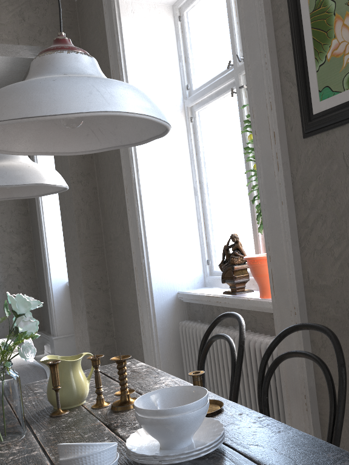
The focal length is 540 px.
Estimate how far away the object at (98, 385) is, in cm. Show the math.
Edge pixels: (96, 354), (101, 408)
Physical size ≈ 17.5 cm
Size in pixels = sqrt((101 - 96)^2 + (408 - 354)^2) = 54 px
Distance = focal length * physical size / size in pixels = 540 * 17.5 / 54 = 175.0 cm
